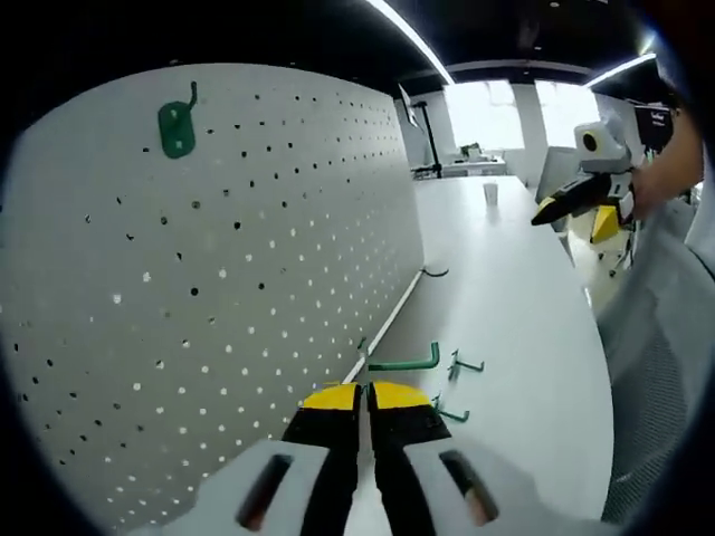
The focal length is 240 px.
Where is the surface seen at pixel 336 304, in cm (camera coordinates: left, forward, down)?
(2.7, 26.3, 3.5)

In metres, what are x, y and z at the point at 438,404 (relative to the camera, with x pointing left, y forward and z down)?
(-0.088, 0.228, 0.149)

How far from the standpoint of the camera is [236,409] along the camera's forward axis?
6.04 inches

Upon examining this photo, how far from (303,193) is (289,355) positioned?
15.3 centimetres

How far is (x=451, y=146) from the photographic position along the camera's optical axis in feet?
14.811

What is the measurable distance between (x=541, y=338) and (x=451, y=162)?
3.964 m

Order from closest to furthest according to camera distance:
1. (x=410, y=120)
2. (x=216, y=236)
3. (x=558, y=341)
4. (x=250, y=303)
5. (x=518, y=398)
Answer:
(x=216, y=236), (x=250, y=303), (x=518, y=398), (x=558, y=341), (x=410, y=120)

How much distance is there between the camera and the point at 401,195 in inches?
15.69

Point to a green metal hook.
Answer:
(406,365)

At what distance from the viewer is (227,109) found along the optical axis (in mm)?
128

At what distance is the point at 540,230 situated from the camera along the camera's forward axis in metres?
0.548

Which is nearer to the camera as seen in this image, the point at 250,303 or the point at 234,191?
the point at 234,191

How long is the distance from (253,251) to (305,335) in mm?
99

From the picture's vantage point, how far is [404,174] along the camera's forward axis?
41.1 cm

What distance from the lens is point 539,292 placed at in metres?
0.338

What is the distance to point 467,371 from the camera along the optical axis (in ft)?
0.844

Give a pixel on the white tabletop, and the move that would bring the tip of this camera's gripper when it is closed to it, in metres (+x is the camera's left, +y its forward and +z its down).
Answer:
(508, 278), offset (-0.293, 0.276, -0.039)

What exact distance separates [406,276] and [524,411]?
0.308 m

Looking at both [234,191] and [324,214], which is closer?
[234,191]

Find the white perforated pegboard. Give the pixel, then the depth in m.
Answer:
[223, 278], 0.150 m
